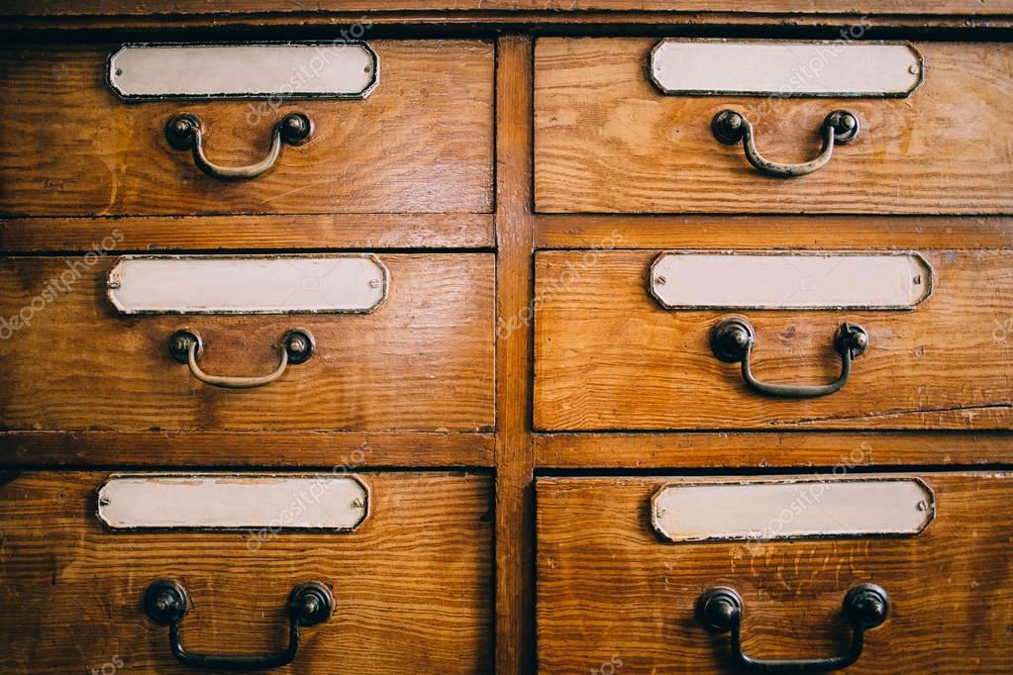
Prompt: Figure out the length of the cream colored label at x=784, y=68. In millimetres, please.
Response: About 137 mm

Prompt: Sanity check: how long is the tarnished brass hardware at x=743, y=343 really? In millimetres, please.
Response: About 73 mm

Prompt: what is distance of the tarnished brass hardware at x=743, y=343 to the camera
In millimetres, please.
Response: About 328 mm

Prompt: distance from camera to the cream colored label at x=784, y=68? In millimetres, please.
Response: About 343 mm

